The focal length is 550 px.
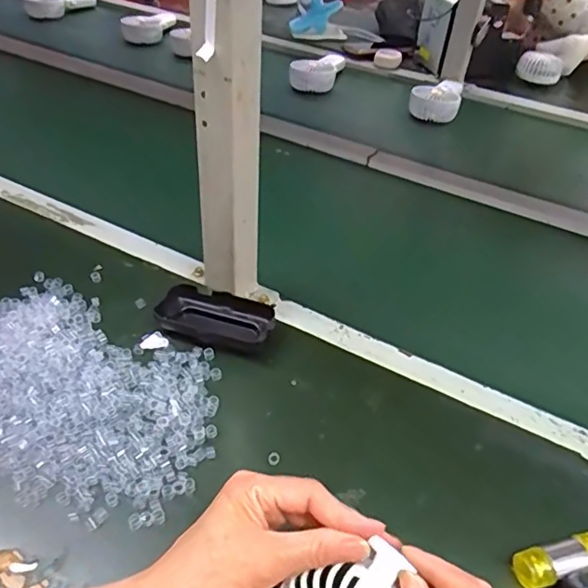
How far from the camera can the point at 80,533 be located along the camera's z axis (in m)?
0.391

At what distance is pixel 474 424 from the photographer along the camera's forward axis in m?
0.463

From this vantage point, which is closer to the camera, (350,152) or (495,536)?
(495,536)

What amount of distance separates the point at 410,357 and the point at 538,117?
0.731m

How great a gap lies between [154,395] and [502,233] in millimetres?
653

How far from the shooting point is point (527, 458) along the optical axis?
0.438 m

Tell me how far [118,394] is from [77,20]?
1.268 m

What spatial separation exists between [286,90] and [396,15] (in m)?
0.454

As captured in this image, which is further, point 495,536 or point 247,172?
point 247,172

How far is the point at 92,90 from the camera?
1314 mm

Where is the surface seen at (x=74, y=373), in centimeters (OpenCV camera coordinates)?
(-19.0, 6.9, 48.0)

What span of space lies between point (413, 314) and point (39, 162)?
111.5cm

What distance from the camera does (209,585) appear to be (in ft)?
0.944

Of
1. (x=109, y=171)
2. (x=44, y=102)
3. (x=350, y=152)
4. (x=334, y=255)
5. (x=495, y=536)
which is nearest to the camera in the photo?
(x=495, y=536)

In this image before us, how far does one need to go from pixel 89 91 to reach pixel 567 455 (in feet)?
4.189

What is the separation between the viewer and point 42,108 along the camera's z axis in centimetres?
136.9

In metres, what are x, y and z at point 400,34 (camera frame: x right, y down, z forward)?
(0.252, -0.614, 1.312)

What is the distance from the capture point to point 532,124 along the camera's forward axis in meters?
1.055

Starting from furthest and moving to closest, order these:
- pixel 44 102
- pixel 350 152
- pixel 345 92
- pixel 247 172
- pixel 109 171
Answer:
pixel 109 171 > pixel 44 102 > pixel 345 92 > pixel 350 152 > pixel 247 172

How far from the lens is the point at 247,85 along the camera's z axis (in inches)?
17.61

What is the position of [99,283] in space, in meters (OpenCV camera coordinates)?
(-0.204, -0.011, 0.580)

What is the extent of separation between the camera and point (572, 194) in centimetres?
107.2

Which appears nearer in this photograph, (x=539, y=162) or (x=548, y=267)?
(x=548, y=267)
